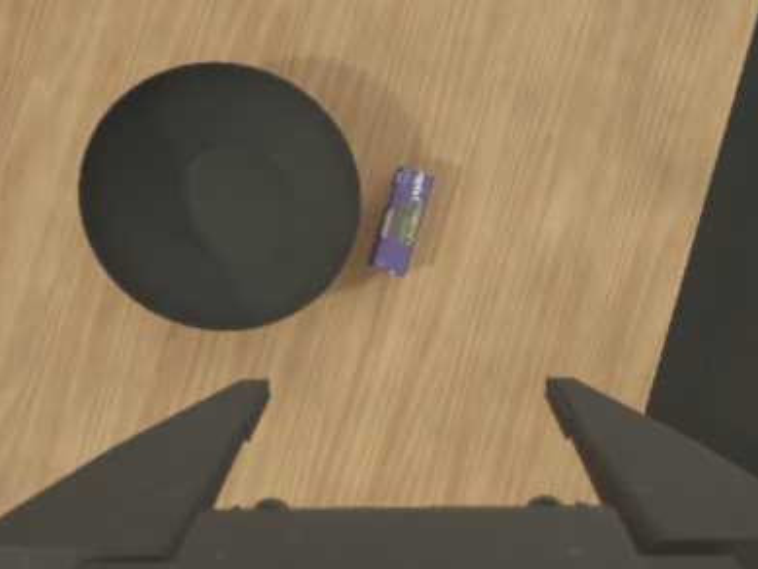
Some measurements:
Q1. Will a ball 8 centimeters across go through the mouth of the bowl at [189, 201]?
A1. yes

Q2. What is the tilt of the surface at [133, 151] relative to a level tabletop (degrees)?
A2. 46°

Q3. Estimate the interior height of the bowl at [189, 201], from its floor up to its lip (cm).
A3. 4 centimeters

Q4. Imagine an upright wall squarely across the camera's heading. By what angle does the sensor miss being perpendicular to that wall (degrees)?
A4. 9°

